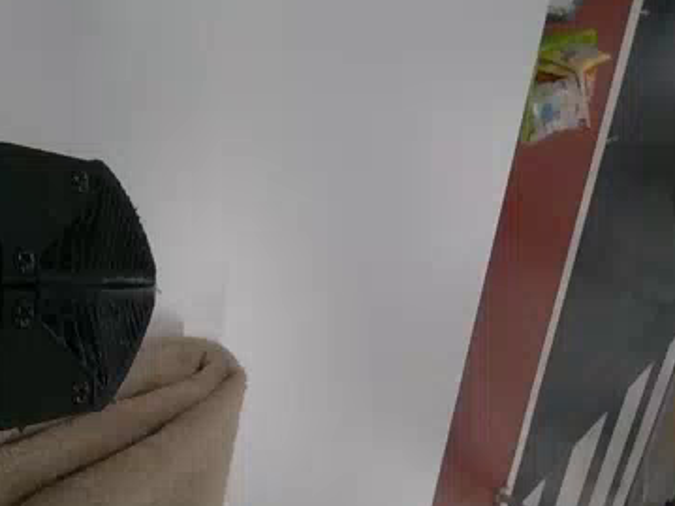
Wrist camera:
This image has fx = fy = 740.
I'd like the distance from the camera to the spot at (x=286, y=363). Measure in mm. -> about 423 mm
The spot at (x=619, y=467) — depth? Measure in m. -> about 6.03 m
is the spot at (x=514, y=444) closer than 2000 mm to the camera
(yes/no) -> no
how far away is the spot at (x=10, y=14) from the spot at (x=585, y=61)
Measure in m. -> about 1.88 m
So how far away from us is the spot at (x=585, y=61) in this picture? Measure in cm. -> about 192 cm
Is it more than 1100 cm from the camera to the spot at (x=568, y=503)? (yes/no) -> no
